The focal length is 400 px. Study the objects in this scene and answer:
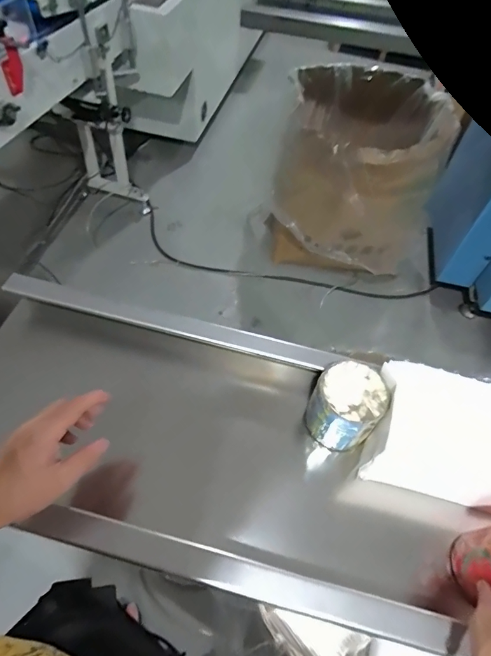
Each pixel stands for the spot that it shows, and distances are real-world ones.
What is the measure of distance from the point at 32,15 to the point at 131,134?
1.149 metres

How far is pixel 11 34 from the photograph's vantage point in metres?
1.132

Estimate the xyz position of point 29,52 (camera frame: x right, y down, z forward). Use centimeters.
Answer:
(-65.7, -83.7, 121.7)

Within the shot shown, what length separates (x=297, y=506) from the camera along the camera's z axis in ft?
1.898

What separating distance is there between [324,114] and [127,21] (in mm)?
890

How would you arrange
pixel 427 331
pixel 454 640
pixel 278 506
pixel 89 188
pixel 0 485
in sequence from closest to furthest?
pixel 0 485 → pixel 454 640 → pixel 278 506 → pixel 427 331 → pixel 89 188

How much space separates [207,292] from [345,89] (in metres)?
1.060

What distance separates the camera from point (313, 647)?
25.36 inches

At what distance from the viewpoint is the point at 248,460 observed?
0.597 m

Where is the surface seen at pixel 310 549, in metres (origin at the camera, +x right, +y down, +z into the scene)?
(0.091, 0.308, 0.557)

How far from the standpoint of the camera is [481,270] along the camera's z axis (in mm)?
1690

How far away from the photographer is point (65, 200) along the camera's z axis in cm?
209.6

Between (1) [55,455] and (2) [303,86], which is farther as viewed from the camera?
(2) [303,86]

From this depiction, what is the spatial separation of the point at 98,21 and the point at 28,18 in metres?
0.305

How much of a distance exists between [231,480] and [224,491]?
1.8 centimetres

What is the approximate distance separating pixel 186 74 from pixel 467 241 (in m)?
1.591

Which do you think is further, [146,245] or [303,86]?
[146,245]

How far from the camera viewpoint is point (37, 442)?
353 mm

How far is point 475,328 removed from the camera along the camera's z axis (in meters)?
1.886

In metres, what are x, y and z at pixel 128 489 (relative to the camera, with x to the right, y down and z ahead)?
(-0.170, 0.234, 0.580)

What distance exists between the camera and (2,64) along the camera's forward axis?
1.141 m

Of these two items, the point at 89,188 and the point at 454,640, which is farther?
the point at 89,188

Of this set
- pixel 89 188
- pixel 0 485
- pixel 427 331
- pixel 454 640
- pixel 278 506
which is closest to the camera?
pixel 0 485
